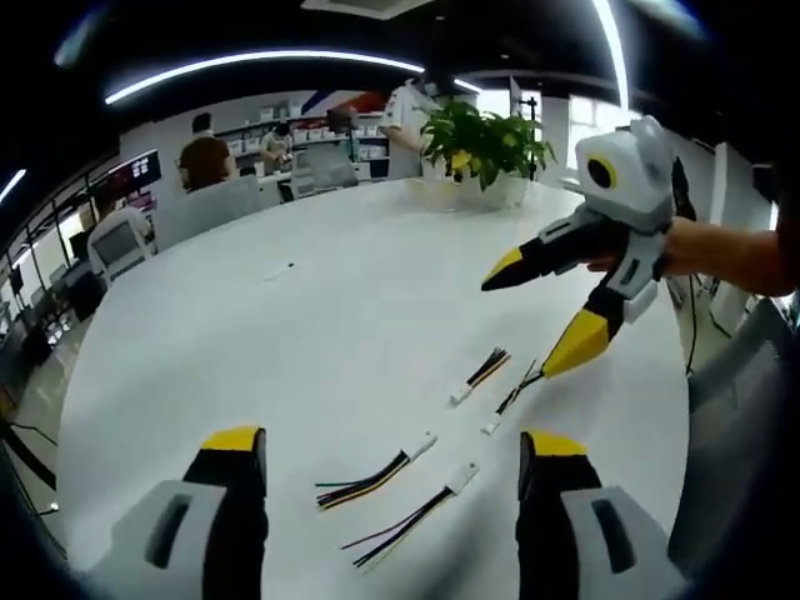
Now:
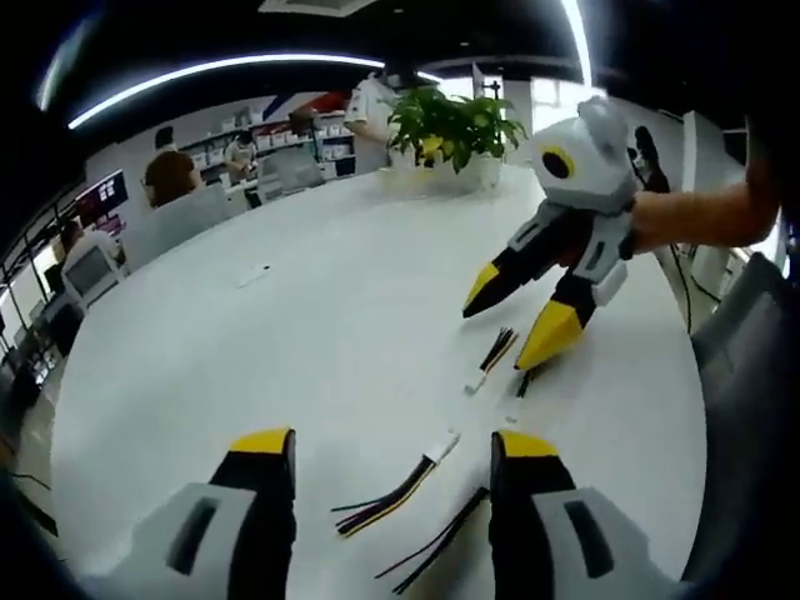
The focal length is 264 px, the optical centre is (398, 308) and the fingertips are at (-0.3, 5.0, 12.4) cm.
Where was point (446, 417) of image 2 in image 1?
[428, 422]
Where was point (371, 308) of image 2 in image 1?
[383, 315]
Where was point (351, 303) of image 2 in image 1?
[365, 308]
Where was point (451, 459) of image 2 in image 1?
[426, 458]
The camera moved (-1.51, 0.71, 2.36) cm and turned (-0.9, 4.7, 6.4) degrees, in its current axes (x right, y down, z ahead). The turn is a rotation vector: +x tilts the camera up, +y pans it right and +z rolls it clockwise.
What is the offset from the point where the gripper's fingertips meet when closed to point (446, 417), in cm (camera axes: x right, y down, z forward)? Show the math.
Same point in image 1: (428, 422)
Lens distortion: small
With the camera's turn undone = (428, 422) rotated by (0.9, -4.7, -6.4) degrees = (418, 413)
Disparity in x = 418 - 446 = -28 px
Pixels from centre = 418 - 398 = 20 px
Depth = (focal length · move right - pixels from centre · move ahead) / disparity = (264 · (-1.51) - 20 · 2.36) / (-28) = (-398.64 - 47.2) / (-28) = -445.84 / (-28) = 15.9 cm
Right of the camera ≈ 3.1 cm
Down from the camera ≈ 7.1 cm
From the fingertips = (right, down, depth) - fingertips = (3.1, 7.1, 15.9) - (-0.3, 5.0, 12.4) = (3.4, 2.1, 3.5) cm
Would the fingertips close on that exact spot? no
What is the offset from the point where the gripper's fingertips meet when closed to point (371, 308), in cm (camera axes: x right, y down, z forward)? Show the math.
Same point in image 1: (383, 315)
Lens distortion: small
With the camera's turn undone = (383, 315) rotated by (0.9, -4.7, -6.4) degrees = (362, 314)
Disparity in x = 362 - 371 = -9 px, too small to triangulate
Estimated depth ≈ 26.4 cm
Right of the camera = (x - centre x) · depth / focal length = (371 - 398) · 26.4 / 264 = -2.7 cm
Down from the camera = (y - centre y) · depth / focal length = (308 - 308) · 26.4 / 264 = 0.0 cm
From the fingertips = (right, down, depth) - fingertips = (-2.7, 0.0, 26.4) - (-0.3, 5.0, 12.4) = (-2.4, -5.0, 14.0) cm
Would the fingertips close on that exact spot? no
